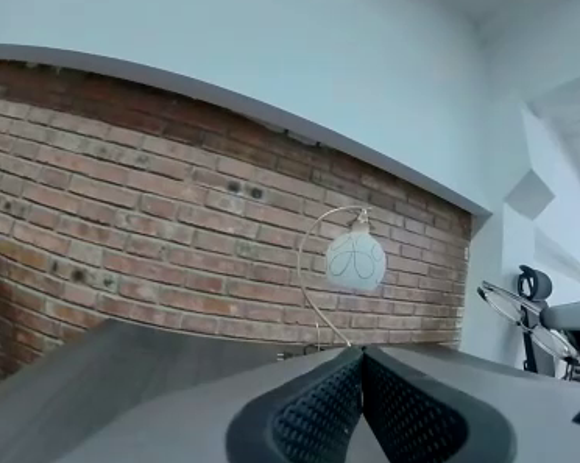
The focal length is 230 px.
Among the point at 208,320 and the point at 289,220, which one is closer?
the point at 208,320

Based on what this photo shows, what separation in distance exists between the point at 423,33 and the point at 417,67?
1.117 feet

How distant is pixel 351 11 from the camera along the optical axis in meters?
0.788

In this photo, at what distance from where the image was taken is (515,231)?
827mm

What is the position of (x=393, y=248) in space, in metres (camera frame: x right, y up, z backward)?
(0.408, -0.071, -0.870)

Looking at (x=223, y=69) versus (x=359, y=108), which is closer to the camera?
(x=223, y=69)

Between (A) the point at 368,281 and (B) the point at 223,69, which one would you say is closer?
(A) the point at 368,281

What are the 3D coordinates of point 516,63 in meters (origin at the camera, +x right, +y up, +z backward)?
(1.362, 1.125, -0.843)

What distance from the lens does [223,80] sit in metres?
0.628

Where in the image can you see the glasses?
(519, 306)

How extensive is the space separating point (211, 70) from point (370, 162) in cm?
60.3

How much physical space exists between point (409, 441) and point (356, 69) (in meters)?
0.996

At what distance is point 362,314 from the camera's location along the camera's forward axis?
805 millimetres

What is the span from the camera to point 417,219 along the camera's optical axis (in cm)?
91.6

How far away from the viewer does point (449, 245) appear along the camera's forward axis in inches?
37.55

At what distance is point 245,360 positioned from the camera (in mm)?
549

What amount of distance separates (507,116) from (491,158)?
0.273m

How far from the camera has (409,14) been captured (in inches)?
35.23
